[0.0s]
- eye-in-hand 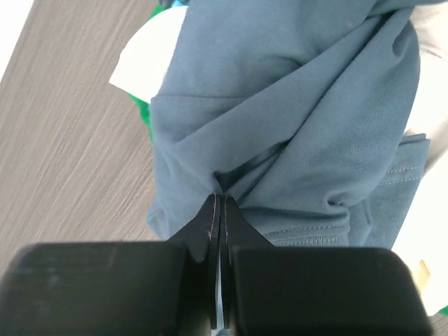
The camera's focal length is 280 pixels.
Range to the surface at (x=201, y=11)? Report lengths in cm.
17.2
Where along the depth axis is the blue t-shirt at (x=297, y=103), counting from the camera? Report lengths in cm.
15.7
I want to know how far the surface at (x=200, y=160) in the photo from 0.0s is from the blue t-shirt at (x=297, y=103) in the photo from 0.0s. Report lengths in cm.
6.2
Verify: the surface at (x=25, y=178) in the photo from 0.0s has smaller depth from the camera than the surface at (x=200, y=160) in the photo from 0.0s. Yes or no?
no
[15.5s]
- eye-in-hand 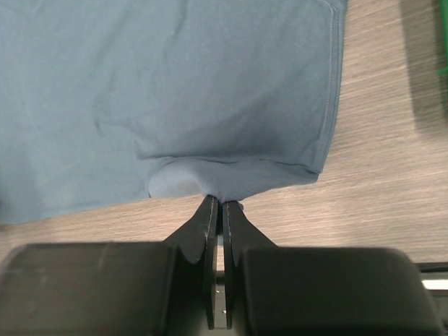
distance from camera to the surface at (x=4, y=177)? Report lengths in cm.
46.8
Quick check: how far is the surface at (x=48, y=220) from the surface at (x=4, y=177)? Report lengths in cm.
11.0
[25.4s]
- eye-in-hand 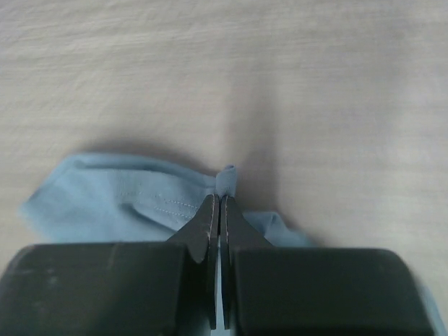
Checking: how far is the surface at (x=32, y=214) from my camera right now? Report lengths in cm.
20.1
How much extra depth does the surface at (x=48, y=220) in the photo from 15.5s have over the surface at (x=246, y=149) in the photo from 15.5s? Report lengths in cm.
14.2
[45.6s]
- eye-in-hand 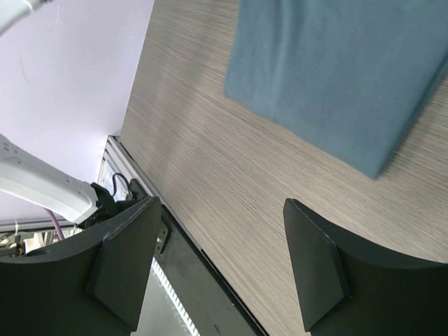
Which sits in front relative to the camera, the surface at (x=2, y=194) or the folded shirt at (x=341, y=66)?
folded shirt at (x=341, y=66)
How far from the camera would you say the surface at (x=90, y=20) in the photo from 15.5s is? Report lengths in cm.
35.2
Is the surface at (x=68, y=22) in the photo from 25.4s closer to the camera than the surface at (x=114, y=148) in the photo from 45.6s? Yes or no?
yes
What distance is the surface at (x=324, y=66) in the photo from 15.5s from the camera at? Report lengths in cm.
26.5
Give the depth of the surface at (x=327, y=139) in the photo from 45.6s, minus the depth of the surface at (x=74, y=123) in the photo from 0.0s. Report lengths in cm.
-10.4
